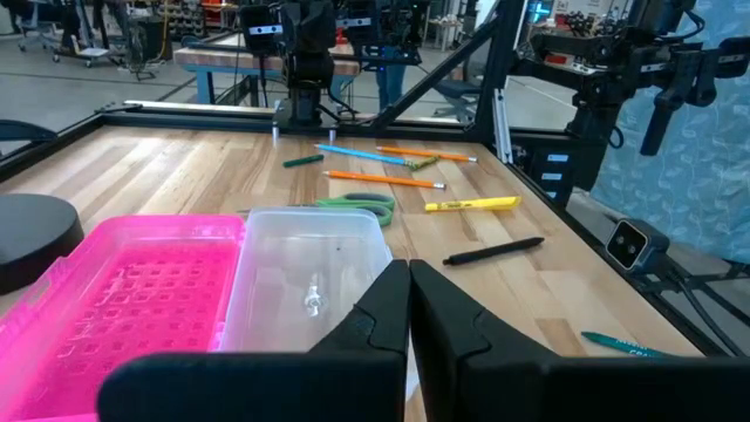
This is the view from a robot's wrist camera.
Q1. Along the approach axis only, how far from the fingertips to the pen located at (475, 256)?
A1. Something like 28.1 cm.

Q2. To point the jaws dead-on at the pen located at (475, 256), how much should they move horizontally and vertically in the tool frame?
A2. Move the gripper 9.6 cm to the right and 13.0 cm down.

